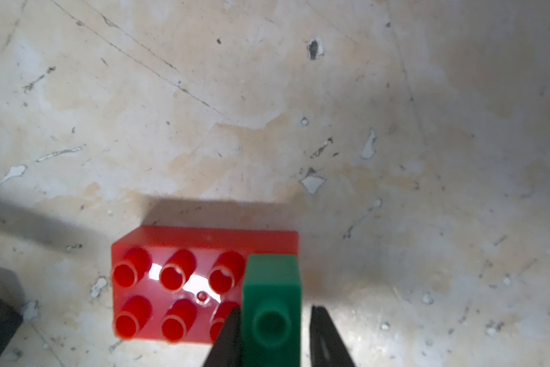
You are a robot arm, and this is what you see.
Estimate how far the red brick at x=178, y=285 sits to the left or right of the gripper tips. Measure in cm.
Left: 2.9 cm
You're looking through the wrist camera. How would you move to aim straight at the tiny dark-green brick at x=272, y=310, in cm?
Right: 0.0 cm; up: 2.4 cm
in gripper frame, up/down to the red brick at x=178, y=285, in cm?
Up: 0.8 cm
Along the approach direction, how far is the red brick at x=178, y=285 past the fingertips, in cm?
About 0.7 cm
